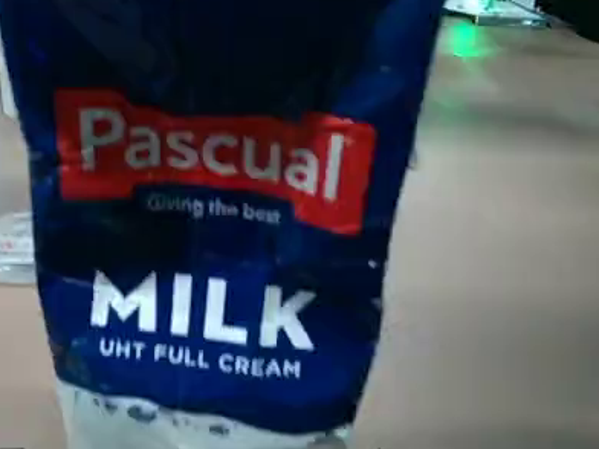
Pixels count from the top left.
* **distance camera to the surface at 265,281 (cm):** 11.1
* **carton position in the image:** 211,275
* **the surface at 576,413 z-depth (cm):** 29.7
